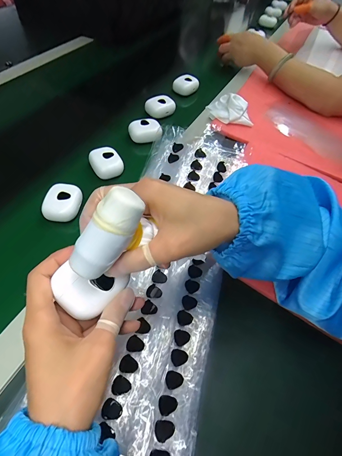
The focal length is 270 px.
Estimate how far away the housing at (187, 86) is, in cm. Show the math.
Opposite edges: (172, 85), (199, 85)
Actual span ≈ 6.0 cm
Span in pixels = 199 − 172 = 27 px
Distance = focal length × actual span ÷ span in pixels = 270 × 6.0 ÷ 27 = 60.0 cm
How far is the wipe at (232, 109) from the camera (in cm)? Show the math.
Opposite edges: (205, 107), (247, 112)
Actual span ≈ 8.2 cm
Span in pixels = √((247 − 205)² + (112 − 107)²) = 42 px
Distance = focal length × actual span ÷ span in pixels = 270 × 8.2 ÷ 42 = 52.7 cm
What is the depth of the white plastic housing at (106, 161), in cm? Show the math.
Opposite edges: (89, 163), (123, 163)
Actual span ≈ 5.5 cm
Span in pixels = 123 − 89 = 34 px
Distance = focal length × actual span ÷ span in pixels = 270 × 5.5 ÷ 34 = 43.7 cm
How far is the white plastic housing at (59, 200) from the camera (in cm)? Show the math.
Opposite edges: (41, 203), (81, 203)
Actual span ≈ 5.6 cm
Span in pixels = 81 − 41 = 40 px
Distance = focal length × actual span ÷ span in pixels = 270 × 5.6 ÷ 40 = 37.8 cm
